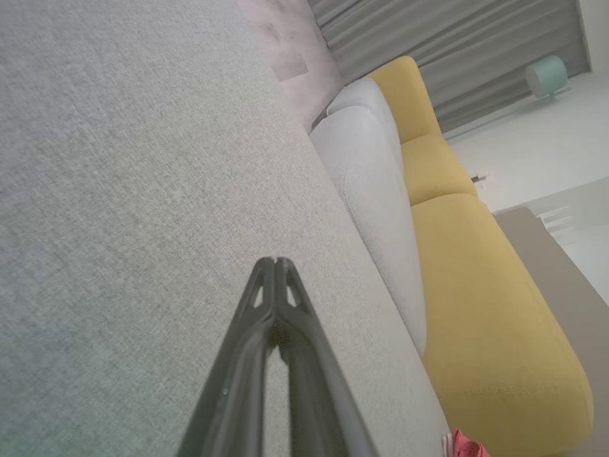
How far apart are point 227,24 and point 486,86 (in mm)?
3728

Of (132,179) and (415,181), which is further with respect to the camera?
(415,181)

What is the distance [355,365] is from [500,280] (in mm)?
943

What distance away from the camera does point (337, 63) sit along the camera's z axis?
3.39 meters

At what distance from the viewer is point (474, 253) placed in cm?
118.6

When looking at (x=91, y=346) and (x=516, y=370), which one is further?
(x=516, y=370)

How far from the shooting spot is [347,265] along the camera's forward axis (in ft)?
1.13

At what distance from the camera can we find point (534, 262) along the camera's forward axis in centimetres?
142.9

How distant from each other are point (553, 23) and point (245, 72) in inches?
153.13

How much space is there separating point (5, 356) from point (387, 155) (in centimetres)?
130.1

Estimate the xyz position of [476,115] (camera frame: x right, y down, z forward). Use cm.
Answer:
(177.7, -117.8, 342.1)

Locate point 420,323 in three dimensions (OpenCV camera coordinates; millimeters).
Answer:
(299, 248, 826)

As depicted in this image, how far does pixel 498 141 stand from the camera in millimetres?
2698

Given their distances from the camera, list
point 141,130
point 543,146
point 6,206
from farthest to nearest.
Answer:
point 543,146
point 141,130
point 6,206

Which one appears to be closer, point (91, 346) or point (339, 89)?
point (91, 346)

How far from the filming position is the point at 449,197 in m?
1.63

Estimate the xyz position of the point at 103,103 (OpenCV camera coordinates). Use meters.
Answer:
(-0.096, -0.060, 0.140)

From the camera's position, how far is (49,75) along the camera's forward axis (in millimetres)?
122

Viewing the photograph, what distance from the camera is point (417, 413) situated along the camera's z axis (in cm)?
39.0

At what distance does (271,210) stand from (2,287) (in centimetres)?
16.9

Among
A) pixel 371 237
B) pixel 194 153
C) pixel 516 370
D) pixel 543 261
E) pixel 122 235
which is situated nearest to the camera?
pixel 122 235

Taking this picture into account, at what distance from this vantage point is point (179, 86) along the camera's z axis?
0.19 meters

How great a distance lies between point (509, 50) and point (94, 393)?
4.00 metres
